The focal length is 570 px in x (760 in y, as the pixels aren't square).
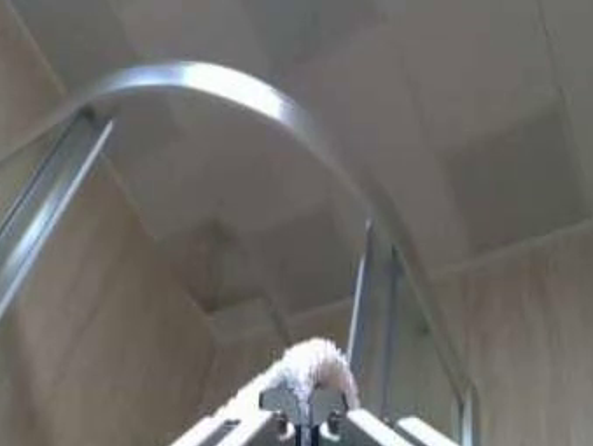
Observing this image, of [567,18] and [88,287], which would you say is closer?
[567,18]

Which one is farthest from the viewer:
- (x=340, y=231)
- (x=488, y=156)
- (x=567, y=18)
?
(x=340, y=231)

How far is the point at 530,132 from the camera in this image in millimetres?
1357

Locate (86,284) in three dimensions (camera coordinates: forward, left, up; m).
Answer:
(1.531, 0.569, -0.125)

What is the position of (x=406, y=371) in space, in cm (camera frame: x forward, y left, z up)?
(108.8, -20.7, -21.0)

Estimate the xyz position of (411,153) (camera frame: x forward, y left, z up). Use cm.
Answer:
(144.8, -28.8, 13.1)

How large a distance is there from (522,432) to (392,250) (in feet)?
1.35

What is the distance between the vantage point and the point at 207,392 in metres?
1.78

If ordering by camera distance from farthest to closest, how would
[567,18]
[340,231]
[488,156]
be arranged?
1. [340,231]
2. [488,156]
3. [567,18]

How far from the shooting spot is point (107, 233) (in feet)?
5.35

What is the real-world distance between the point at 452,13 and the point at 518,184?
380 mm

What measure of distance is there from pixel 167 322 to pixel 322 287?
484 millimetres

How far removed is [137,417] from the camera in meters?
1.56

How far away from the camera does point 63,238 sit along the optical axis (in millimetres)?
1499

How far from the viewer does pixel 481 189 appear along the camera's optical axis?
1.45 meters

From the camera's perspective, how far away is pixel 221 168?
159.9 cm

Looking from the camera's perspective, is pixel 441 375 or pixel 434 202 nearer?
pixel 441 375

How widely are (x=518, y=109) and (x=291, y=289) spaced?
2.474 ft

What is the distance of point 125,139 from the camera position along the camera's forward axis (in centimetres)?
158.6

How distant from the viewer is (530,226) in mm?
1477

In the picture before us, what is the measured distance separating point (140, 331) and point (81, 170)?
0.72m

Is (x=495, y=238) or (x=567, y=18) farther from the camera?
(x=495, y=238)

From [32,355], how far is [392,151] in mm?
957
